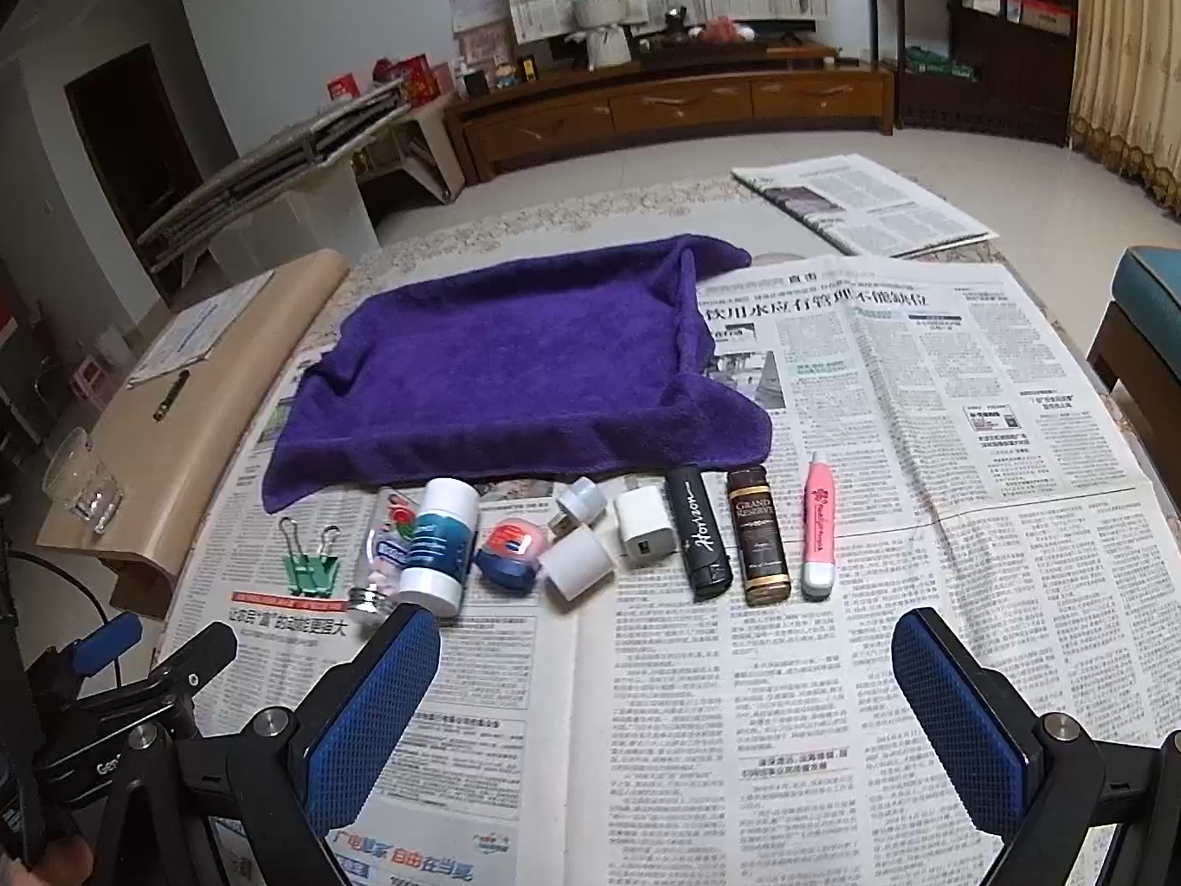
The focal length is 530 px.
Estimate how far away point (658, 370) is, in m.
0.365
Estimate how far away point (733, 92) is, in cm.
171.0
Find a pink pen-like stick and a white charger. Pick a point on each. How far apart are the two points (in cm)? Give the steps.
Pink pen-like stick: pixel (818, 527), depth ≈ 26.3 cm
White charger: pixel (643, 534), depth ≈ 26.3 cm
Difference across the image ≈ 8.9 cm
Depth difference = 26.3 − 26.3 = 0.0 cm
Straight-line distance = √(difference across the image² + depth difference²) = √(8.9² + 0.0²) = 8.9 cm
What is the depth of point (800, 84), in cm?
167.0
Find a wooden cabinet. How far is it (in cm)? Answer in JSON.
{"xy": [683, 106], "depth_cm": 175.3}
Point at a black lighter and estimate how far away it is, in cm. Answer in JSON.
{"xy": [700, 534], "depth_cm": 27.2}
